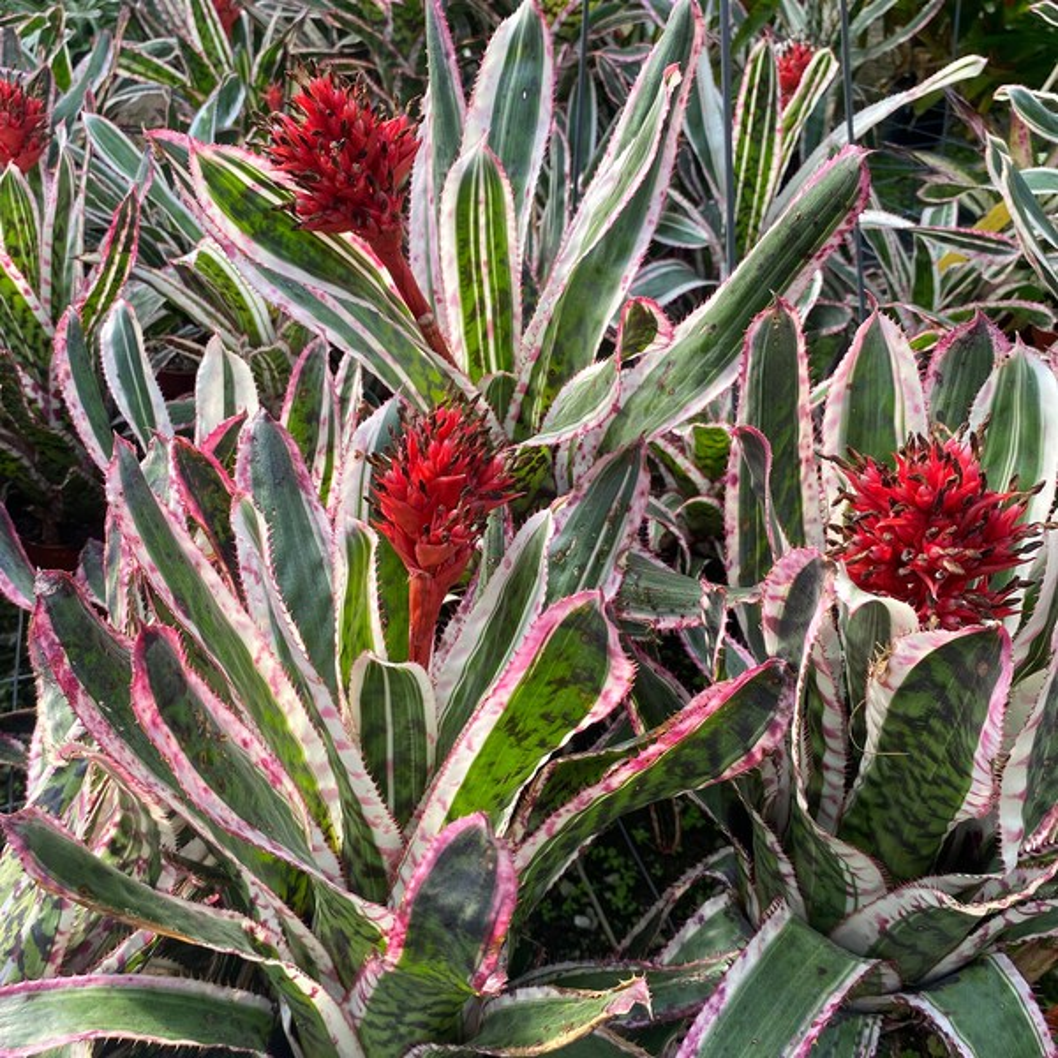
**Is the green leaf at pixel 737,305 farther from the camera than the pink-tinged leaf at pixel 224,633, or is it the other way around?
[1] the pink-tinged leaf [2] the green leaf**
[2] the green leaf

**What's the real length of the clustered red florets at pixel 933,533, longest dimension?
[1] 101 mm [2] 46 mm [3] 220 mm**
[1] 101 mm

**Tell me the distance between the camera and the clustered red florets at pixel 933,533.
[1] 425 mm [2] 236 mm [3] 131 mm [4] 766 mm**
[4] 766 mm

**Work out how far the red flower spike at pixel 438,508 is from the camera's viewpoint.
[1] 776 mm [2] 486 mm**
[1] 776 mm

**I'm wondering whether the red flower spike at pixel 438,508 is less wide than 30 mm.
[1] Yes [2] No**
[2] No

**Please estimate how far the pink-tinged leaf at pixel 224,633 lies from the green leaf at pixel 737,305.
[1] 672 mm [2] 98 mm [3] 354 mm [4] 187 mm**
[3] 354 mm

